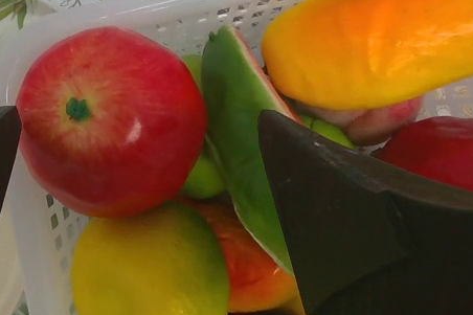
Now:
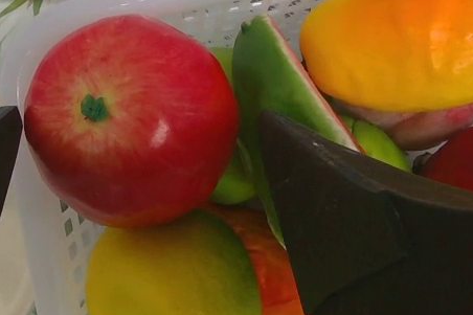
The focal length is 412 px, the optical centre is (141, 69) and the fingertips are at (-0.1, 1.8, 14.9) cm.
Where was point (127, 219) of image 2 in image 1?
[108, 208]
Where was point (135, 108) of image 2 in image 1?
[114, 108]
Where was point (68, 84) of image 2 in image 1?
[54, 88]
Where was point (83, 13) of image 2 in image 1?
[66, 25]
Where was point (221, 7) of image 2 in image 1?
[191, 19]
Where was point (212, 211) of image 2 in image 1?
[186, 204]
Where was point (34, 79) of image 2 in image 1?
[23, 84]
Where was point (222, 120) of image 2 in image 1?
[190, 119]
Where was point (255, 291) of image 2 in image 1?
[224, 272]
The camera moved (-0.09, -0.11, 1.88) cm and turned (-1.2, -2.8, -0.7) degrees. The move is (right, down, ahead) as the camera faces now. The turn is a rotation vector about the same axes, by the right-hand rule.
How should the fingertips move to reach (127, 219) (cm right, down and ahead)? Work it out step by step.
Same point in image 1: (108, 208)
Lens distortion: small
Without the rotation = (108, 208) rotated by (1.2, 2.8, 0.7) degrees = (127, 198)
Disparity in y = 198 - 219 = -21 px
Pixels from centre = 198 - 69 = 129 px
Depth = (focal length × move down - pixels from centre × move ahead) / disparity = (412 × (-0.11) - 129 × 1.88) / (-21) = (-45.32 - 242.52) / (-21) = -287.84 / (-21) = 13.7 cm
Right of the camera = (x - centre x) × depth / focal length = (127 - 141) × 13.7 / 412 = -0.5 cm
Down from the camera = (y - centre y) × depth / focal length = (219 - 69) × 13.7 / 412 = 5.0 cm
Offset = (right, down, depth) - fingertips = (-0.5, 5.0, 13.7) - (-0.1, 1.8, 14.9) = (-0.4, 3.2, -1.2) cm
Between the fingers? maybe
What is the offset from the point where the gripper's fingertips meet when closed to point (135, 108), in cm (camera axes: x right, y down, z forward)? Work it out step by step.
Same point in image 1: (114, 108)
Lens distortion: small
Without the rotation = (114, 108) rotated by (1.2, 2.8, 0.7) degrees = (134, 99)
Disparity in y = 99 - 108 = -9 px, too small to triangulate
Estimated depth ≈ 12.3 cm
Right of the camera = (x - centre x) × depth / focal length = (135 - 141) × 12.3 / 412 = -0.2 cm
Down from the camera = (y - centre y) × depth / focal length = (108 - 69) × 12.3 / 412 = 1.2 cm
Offset = (right, down, depth) - fingertips = (-0.2, 1.2, 12.3) - (-0.1, 1.8, 14.9) = (-0.1, -0.6, -2.6) cm
Between the fingers? no
